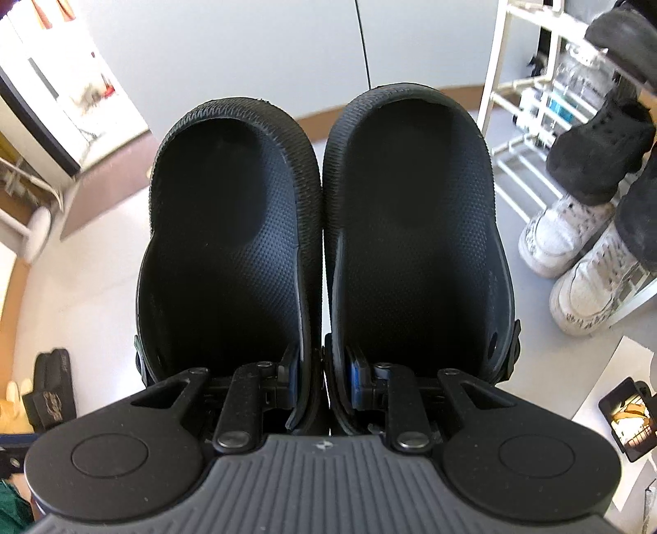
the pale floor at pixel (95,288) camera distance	81.0 centimeters
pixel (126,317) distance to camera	72.4 centimeters
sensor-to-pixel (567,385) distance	44.2 centimeters
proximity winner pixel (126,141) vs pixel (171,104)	Pixel (171,104)
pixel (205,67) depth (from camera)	47.8 centimeters
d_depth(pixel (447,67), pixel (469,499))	53.1 centimeters
